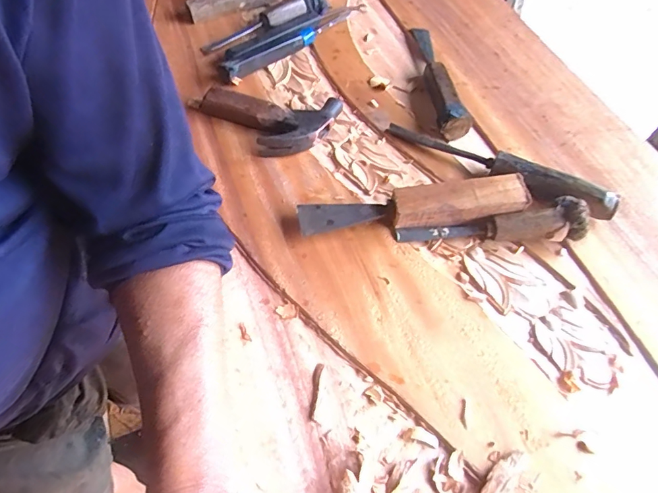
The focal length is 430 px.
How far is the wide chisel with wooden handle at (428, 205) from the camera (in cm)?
42.3
